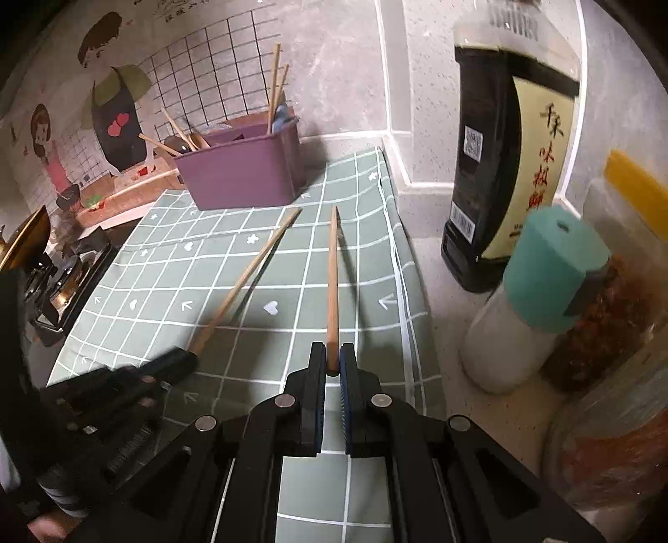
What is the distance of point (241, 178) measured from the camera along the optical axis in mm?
306

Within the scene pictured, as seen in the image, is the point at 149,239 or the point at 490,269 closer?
the point at 490,269

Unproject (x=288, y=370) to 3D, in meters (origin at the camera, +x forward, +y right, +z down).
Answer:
(0.176, -0.032, 0.062)

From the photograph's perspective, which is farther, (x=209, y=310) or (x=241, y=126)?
(x=241, y=126)

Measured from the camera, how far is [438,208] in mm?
229

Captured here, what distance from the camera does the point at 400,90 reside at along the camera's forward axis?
207 mm

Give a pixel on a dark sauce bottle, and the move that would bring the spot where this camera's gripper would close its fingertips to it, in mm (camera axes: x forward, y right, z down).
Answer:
(501, 175), offset (-6, 103, -103)

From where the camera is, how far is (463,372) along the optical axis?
158 mm

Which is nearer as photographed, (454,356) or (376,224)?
(454,356)

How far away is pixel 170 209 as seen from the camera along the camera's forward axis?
394 millimetres

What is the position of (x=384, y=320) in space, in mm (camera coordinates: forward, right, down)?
(191, 39, 28)

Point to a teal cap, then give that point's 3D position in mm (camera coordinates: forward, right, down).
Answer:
(539, 292), at (84, 88, 4)

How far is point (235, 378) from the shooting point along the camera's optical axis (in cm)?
17.5

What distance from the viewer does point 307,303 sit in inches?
8.55

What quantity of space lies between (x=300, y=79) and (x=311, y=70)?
24 mm

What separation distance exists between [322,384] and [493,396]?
131 mm

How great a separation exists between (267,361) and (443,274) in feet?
0.56

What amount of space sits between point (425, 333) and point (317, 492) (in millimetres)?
126

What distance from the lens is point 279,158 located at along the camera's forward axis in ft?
0.92
